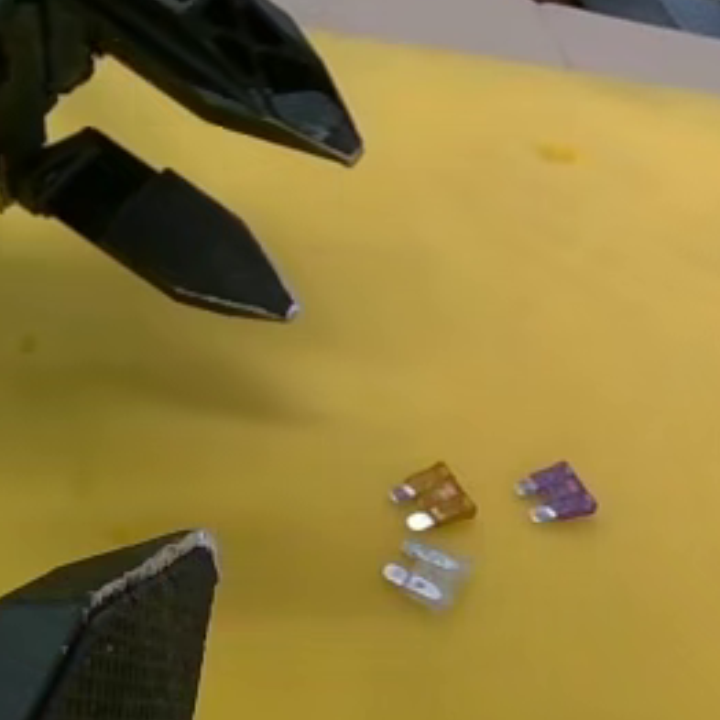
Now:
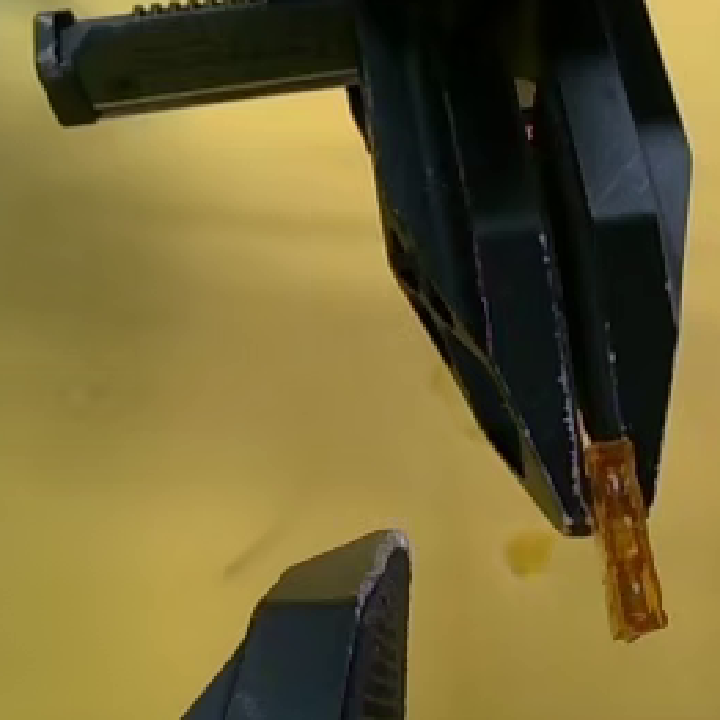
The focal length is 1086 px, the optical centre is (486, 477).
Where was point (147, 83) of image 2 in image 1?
moved
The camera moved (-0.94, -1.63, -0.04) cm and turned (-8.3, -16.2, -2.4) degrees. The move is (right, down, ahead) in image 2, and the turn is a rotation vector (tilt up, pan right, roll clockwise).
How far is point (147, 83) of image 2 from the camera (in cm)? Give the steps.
Same point in image 1: it moved, so can't triangulate
Estimated depth ~ 14.5 cm
